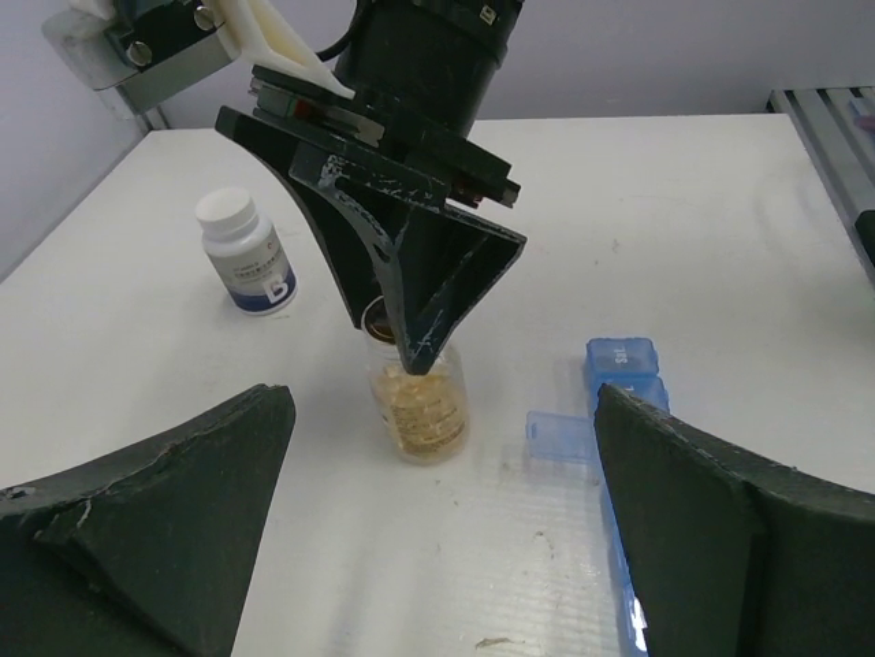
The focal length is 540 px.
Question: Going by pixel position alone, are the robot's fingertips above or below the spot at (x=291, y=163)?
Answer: below

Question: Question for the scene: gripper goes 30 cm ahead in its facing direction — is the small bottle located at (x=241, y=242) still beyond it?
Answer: no

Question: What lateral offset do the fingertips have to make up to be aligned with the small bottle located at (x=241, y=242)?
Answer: left 13.7 cm

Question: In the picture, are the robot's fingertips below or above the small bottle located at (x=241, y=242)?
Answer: below

